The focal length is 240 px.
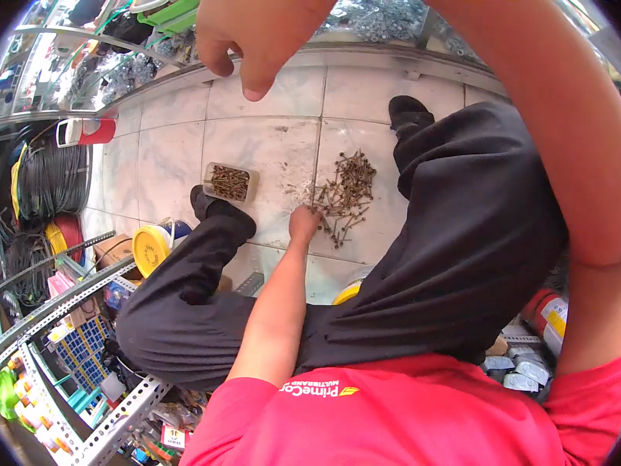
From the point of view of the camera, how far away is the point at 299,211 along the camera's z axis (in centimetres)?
60.0

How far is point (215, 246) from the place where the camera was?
519 millimetres

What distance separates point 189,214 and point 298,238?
494 mm

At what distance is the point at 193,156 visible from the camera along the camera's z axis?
0.726 metres

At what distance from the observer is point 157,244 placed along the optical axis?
657mm

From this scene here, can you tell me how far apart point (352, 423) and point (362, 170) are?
1.897ft

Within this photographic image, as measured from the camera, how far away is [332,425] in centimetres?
15.6

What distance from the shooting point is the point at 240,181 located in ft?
2.163

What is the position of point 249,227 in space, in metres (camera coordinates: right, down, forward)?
(-0.186, -0.016, 0.714)

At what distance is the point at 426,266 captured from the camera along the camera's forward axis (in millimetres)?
203

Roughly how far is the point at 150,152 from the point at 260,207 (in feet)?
1.878

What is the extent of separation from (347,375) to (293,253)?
31.7cm

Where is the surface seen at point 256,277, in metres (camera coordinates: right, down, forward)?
(-0.176, 0.143, 0.754)

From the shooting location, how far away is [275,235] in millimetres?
737

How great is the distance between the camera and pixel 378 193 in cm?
62.7

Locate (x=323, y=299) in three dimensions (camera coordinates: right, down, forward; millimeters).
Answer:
(41, 210, 733)

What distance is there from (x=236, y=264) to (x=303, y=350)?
540 mm
